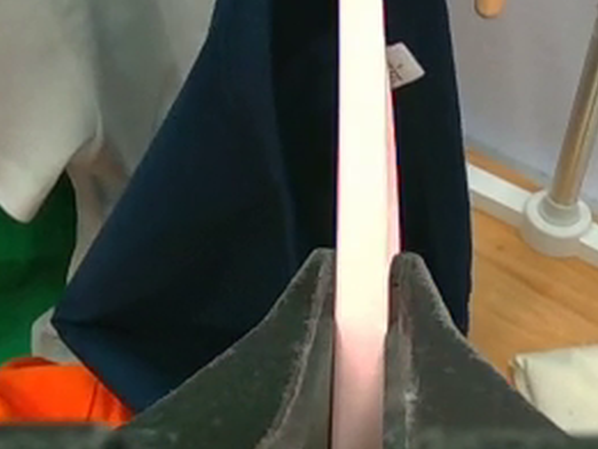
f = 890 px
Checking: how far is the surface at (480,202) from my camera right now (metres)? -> 0.769 metres
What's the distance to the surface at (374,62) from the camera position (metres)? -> 0.141 metres
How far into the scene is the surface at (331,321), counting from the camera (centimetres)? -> 11.4 centimetres
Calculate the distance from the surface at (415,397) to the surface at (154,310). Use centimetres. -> 29.4 centimetres
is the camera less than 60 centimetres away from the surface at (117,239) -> Yes
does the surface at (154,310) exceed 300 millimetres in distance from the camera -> Yes
